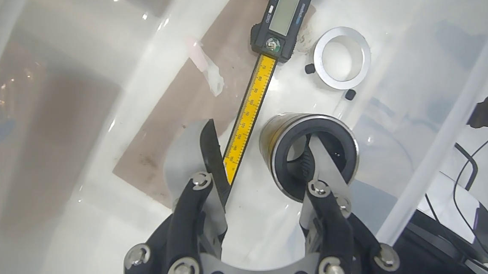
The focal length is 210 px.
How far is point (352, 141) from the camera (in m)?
0.113
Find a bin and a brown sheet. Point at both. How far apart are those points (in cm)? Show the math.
Bin: pixel (459, 73), depth: about 10.1 cm
Brown sheet: pixel (182, 91), depth: about 16.9 cm
Gap across the image: about 16.9 cm
Depth gap = 16.9 - 10.1 = 6.8 cm
Distance = sqrt(gap across the image^2 + depth gap^2) = sqrt(16.9^2 + 6.8^2) = 18.2 cm
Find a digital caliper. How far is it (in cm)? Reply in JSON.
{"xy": [284, 9], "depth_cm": 15.2}
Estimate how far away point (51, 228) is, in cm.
16.6
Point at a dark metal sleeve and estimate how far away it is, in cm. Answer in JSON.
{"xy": [343, 154], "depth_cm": 11.6}
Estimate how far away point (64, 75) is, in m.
0.107
